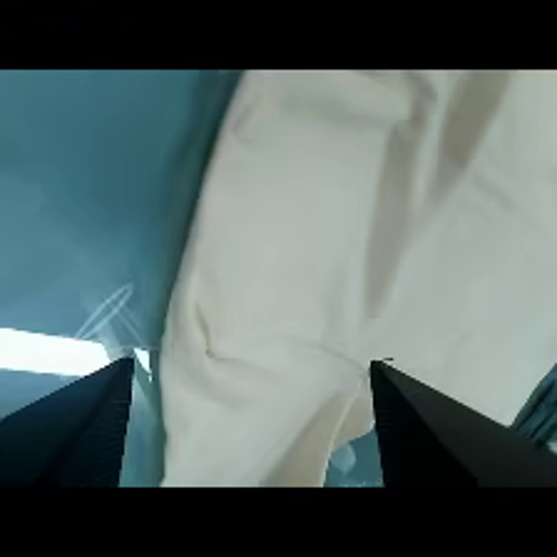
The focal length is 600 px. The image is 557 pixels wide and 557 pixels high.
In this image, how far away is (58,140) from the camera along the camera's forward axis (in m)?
0.175

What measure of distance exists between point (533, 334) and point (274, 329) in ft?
1.356

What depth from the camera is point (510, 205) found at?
405 mm

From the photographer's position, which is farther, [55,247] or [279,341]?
[279,341]

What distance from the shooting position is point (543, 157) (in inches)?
15.60

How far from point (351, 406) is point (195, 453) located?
14.2 centimetres

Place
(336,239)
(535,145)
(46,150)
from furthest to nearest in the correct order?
1. (535,145)
2. (336,239)
3. (46,150)

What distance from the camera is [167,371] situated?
264 millimetres

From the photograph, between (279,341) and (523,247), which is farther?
(523,247)

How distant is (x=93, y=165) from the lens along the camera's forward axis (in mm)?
186

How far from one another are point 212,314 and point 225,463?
11.8 cm

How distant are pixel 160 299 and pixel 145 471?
10.9cm

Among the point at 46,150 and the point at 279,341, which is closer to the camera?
the point at 46,150

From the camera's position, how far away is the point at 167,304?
24.2 centimetres

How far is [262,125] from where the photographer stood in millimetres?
227

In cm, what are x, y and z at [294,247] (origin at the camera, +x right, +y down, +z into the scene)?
(1.6, -1.9, 27.9)

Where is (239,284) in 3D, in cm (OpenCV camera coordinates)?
(-0.9, -0.1, 26.6)

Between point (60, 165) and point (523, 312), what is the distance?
1.582 ft

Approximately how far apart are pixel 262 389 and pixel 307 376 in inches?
1.46

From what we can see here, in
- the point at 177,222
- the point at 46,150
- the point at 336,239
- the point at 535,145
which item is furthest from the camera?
the point at 535,145

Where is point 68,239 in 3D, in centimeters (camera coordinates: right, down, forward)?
(-6.2, -1.6, 19.5)

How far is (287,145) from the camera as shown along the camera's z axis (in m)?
0.241

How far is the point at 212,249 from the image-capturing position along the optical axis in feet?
0.801
